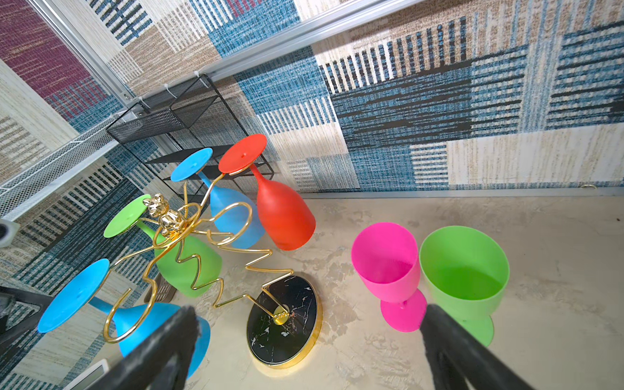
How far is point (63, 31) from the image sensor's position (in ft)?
1.992

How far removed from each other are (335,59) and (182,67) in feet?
1.300

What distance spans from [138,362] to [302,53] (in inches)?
19.48

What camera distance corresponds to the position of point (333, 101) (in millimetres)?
510

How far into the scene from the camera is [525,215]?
431 millimetres

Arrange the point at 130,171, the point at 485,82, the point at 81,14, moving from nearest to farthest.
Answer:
the point at 485,82 → the point at 81,14 → the point at 130,171

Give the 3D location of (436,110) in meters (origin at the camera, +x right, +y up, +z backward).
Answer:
(0.234, 0.150, -0.446)

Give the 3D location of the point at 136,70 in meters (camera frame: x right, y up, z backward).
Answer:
(-0.483, 0.323, -0.639)

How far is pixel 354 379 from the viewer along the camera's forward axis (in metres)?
0.374

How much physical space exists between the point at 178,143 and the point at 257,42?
46.5 cm

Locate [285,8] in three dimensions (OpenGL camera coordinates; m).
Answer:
(-0.046, 0.306, -0.406)

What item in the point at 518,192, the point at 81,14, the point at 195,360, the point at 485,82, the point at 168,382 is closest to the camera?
the point at 168,382

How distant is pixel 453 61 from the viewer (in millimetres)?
382

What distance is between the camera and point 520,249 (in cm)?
39.8

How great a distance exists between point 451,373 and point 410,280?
219 millimetres

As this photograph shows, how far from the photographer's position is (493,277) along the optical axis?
10.89 inches

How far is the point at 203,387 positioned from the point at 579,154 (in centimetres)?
77.4

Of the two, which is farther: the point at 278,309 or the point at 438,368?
the point at 278,309

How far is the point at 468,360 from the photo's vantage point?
0.071 meters

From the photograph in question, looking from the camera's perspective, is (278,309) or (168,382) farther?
(278,309)

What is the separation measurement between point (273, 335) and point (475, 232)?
1.223ft

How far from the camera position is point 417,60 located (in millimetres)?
400

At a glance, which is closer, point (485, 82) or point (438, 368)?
point (438, 368)
